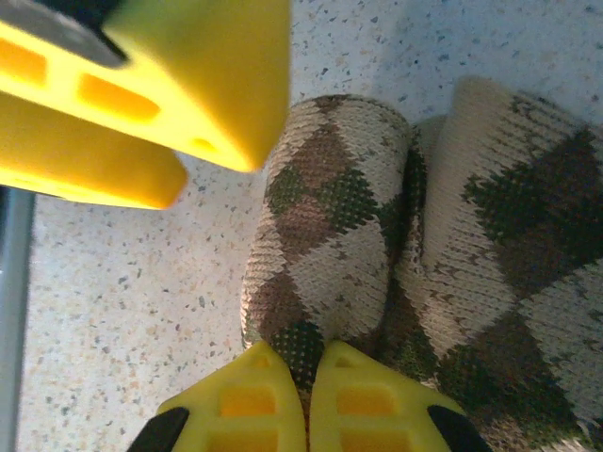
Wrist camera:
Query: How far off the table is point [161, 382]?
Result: Measured up from the table, point [161, 382] is at 0 millimetres.
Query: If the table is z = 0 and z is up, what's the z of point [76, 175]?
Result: Measured up from the table, point [76, 175] is at 54 millimetres.
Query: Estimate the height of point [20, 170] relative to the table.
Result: Measured up from the table, point [20, 170] is at 65 millimetres.
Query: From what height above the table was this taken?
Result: The camera is 108 millimetres above the table.
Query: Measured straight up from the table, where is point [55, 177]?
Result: Measured up from the table, point [55, 177] is at 58 millimetres.
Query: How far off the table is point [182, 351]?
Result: Measured up from the table, point [182, 351] is at 0 millimetres.
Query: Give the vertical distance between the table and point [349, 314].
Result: Measured up from the table, point [349, 314] is at 25 millimetres.
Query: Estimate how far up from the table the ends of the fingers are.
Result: The tool tip's height over the table is 18 millimetres.
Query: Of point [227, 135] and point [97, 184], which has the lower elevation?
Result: Of point [227, 135] and point [97, 184], point [97, 184] is lower.
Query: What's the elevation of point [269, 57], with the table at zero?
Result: Relative to the table, the height of point [269, 57] is 71 millimetres.
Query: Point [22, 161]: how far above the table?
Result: Measured up from the table, point [22, 161] is at 65 millimetres.
